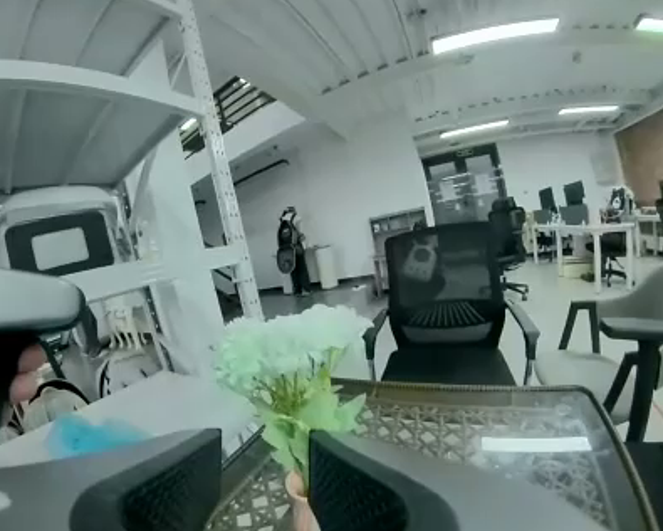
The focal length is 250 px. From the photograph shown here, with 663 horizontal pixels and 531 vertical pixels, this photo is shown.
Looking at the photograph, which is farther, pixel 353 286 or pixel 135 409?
pixel 353 286

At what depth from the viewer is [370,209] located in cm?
422.8

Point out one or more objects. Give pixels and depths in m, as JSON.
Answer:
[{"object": "flowers", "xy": [294, 355], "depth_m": 0.151}, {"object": "vase", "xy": [308, 526], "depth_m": 0.158}]

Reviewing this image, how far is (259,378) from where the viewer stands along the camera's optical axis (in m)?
0.155

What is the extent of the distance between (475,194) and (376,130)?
213.6 centimetres

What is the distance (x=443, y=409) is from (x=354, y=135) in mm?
4445

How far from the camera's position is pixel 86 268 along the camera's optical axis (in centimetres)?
39.3

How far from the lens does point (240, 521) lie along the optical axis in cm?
22.1

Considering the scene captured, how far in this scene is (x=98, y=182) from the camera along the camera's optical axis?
2.300 ft

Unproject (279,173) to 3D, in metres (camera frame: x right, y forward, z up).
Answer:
(-0.913, 4.659, 1.731)

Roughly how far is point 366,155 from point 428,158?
1438mm

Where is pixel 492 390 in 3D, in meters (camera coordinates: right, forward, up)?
(0.331, 0.449, -0.228)

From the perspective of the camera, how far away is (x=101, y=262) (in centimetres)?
42.6

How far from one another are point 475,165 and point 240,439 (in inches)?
215.76

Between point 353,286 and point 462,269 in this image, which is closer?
point 462,269

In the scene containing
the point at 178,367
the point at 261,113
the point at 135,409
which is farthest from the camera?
the point at 261,113

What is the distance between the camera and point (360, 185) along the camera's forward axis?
13.927 ft

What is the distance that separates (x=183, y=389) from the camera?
0.685 metres
